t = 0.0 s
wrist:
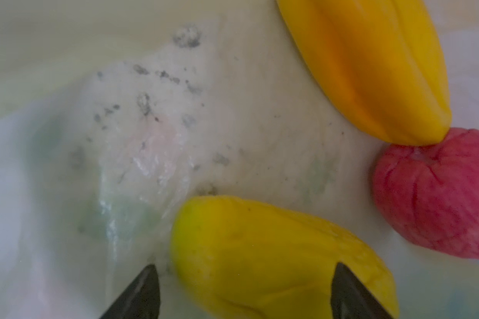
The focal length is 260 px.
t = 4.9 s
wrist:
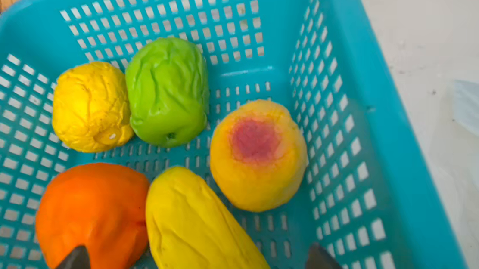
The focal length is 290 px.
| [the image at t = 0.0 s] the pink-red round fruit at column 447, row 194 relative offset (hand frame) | Right by 10.4 centimeters, up by 0.2 centimeters, forward by 4.1 centimeters. |
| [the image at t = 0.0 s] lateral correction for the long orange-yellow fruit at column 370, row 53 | Right. |
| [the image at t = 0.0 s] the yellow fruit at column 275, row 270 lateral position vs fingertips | Right by 1.3 centimeters. |
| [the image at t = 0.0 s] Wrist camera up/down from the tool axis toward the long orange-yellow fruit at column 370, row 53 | Up. |
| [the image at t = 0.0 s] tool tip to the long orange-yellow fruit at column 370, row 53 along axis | 5.9 centimeters. |
